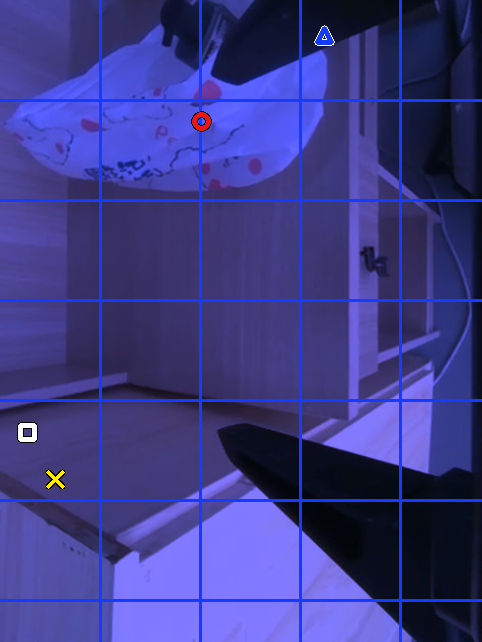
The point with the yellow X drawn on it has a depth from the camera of 0.371 m.
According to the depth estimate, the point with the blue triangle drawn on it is 0.103 m from the camera.
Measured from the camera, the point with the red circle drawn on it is 0.434 m away.
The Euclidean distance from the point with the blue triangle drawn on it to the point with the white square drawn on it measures 0.467 m.
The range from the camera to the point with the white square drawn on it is 0.464 m.
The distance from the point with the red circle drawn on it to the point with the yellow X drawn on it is 0.348 m.
